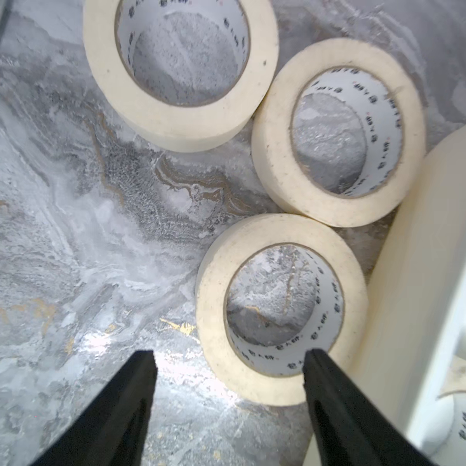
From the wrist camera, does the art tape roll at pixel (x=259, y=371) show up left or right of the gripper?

Hmm, right.

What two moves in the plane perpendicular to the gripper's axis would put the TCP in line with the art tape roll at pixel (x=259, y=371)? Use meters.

Move 0.019 meters right and 0.068 meters down.

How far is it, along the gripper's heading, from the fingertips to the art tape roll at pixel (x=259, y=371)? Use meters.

0.045 meters.

